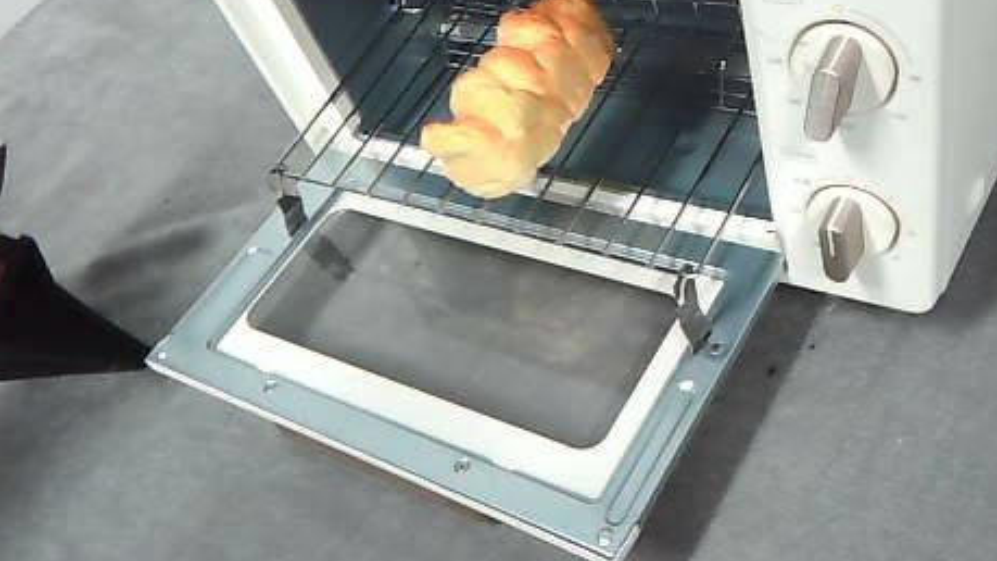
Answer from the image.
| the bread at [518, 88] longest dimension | 11cm. |
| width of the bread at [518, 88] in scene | 5cm. |
